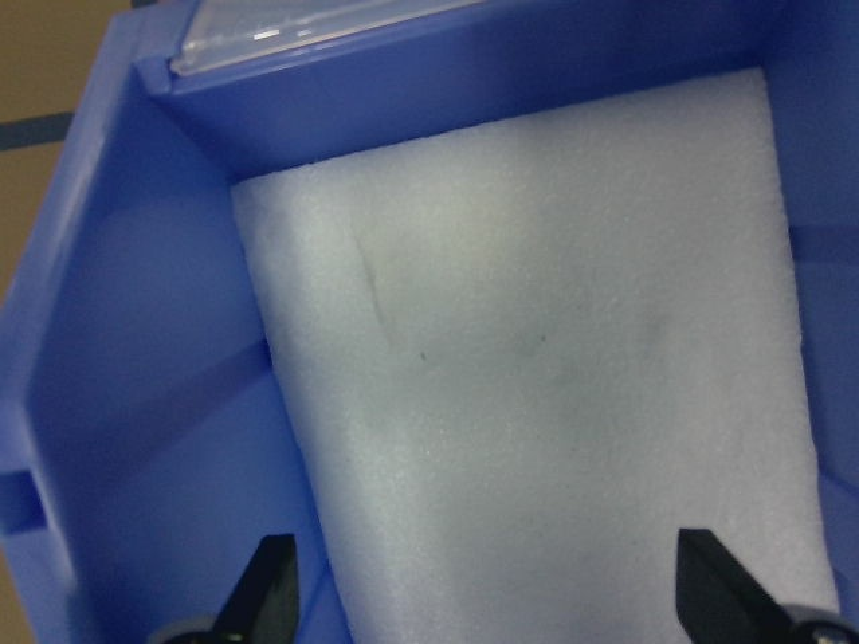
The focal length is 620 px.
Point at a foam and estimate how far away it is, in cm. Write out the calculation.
Location: (532, 328)
Endpoints: (301, 443), (799, 336)
Apparent size = √((799 − 301)² + (443 − 336)²) = 509 px
Physical size ≈ 17.1 cm
Depth = focal length × physical size / apparent size = 620 × 17.1 / 509 = 20.8 cm
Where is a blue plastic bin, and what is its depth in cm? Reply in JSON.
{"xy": [150, 462], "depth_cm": 14.0}
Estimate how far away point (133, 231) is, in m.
0.149
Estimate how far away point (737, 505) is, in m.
0.211
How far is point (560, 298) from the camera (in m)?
0.206
